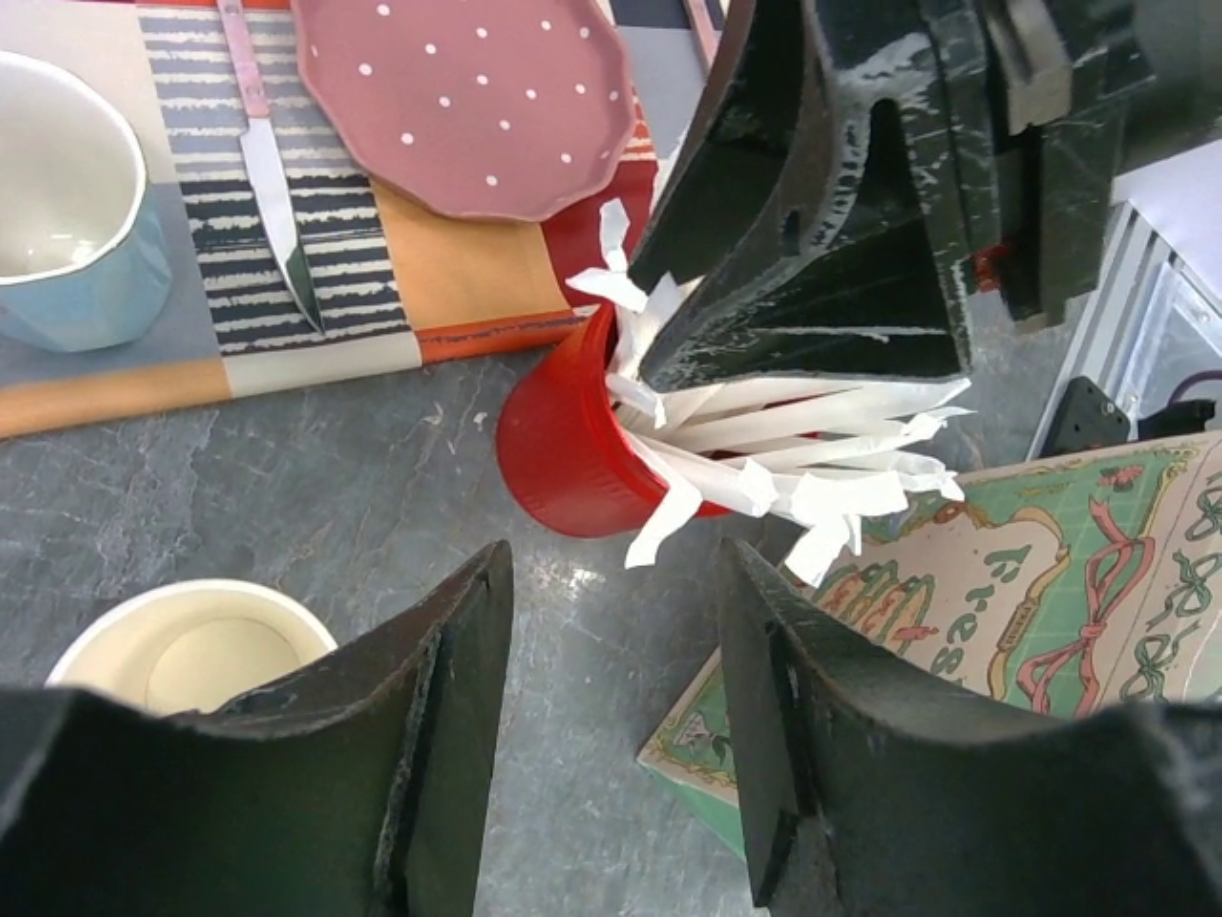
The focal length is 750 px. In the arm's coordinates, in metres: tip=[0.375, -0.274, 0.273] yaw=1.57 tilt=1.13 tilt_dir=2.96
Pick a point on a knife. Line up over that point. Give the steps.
Knife: pixel (264, 167)
Going straight down, the gripper lands at: (435, 600)
Gap right in the picture ≈ -0.101 m
Gap up in the picture ≈ 0.218 m
Picture right, in the arm's axes = (cos(yaw), sin(yaw)) = (cos(1.57), sin(1.57)) = (0.001, 1.000)
Picture up, in the arm's axes = (-sin(yaw), cos(yaw)) = (-1.000, 0.001)
Move = gap right · picture right + gap up · picture up = -0.101 · (0.001, 1.000) + 0.218 · (-1.000, 0.001) = (-0.218, -0.101) m
Target = tip + move = (0.375, -0.274) + (-0.218, -0.101) = (0.157, -0.375) m
Length of the move = √((-0.218)² + (-0.101)²) = 0.240 m
Already lined up (within 0.02 m)? 0.240 ≥ 0.02, so no
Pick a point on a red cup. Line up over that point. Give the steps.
Red cup: pixel (569, 467)
Going straight down, the gripper lands at: (435, 600)
Gap right in the picture ≈ 0.043 m
Gap up in the picture ≈ 0.055 m
Picture right, in the arm's axes = (cos(yaw), sin(yaw)) = (cos(1.57), sin(1.57)) = (0.001, 1.000)
Picture up, in the arm's axes = (-sin(yaw), cos(yaw)) = (-1.000, 0.001)
Move = gap right · picture right + gap up · picture up = 0.043 · (0.001, 1.000) + 0.055 · (-1.000, 0.001) = (-0.055, 0.043) m
Target = tip + move = (0.375, -0.274) + (-0.055, 0.043) = (0.320, -0.231) m
Length of the move = √((-0.055)² + 0.043²) = 0.070 m
Already lined up (within 0.02 m)? 0.070 ≥ 0.02, so no
